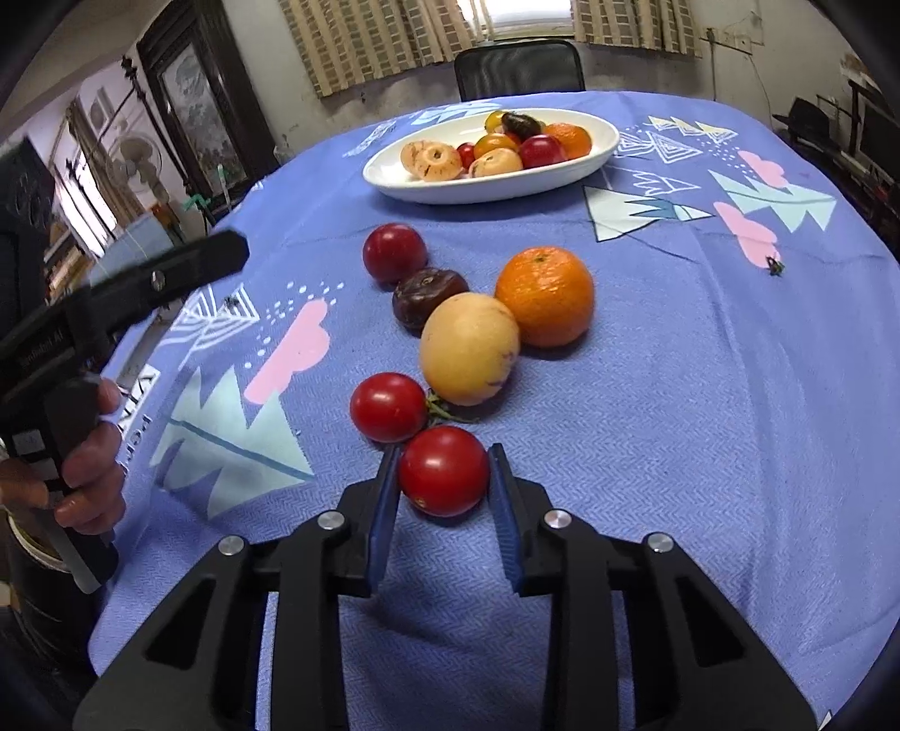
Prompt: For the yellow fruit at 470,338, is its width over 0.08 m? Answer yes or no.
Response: no

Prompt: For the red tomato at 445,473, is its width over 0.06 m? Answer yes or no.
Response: no

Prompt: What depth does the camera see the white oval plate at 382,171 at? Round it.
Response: I'd estimate 32 cm.

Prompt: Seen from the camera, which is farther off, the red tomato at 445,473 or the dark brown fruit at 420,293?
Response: The dark brown fruit is the farther one.

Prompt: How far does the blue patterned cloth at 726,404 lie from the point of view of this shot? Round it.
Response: 11 cm, roughly.

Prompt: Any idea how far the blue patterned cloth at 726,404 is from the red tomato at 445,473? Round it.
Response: That's roughly 12 cm.

